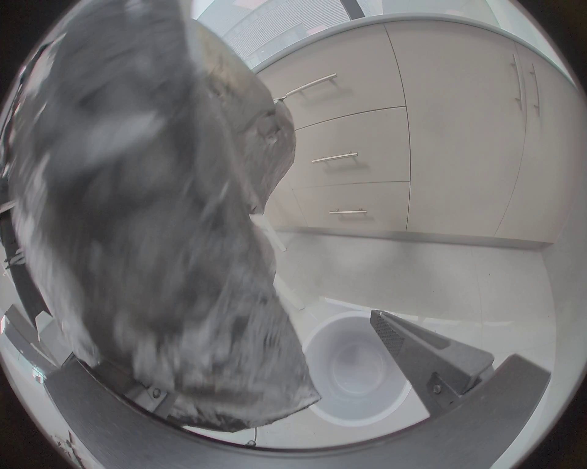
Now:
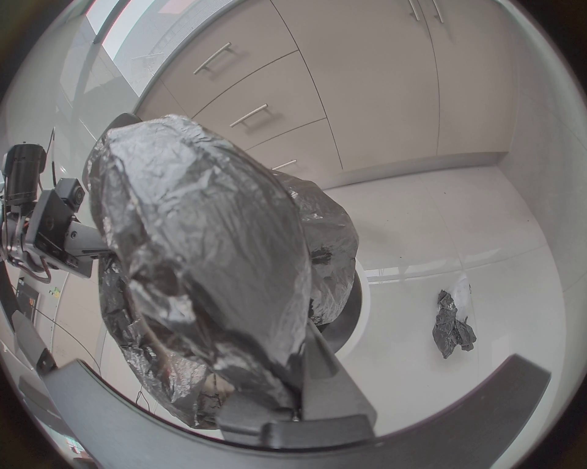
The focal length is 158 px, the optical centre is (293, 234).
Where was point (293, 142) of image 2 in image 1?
[369, 194]
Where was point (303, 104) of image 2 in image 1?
[391, 162]
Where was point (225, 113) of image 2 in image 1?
[309, 147]
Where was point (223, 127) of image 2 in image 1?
[304, 160]
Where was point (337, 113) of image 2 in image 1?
[420, 180]
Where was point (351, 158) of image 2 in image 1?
[418, 222]
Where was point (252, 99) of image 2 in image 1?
[342, 142]
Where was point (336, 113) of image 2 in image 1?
[419, 180]
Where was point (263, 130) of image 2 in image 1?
[344, 175]
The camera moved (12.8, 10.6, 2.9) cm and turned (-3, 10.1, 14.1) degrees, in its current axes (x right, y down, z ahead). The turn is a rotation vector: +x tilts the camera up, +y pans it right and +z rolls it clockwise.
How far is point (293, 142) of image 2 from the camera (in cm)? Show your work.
In image 1: (369, 194)
Lens distortion: too large to triangulate
Estimated depth ≈ 51.5 cm
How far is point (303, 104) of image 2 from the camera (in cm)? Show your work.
In image 1: (391, 162)
Lens distortion: too large to triangulate
Estimated depth ≈ 40.0 cm
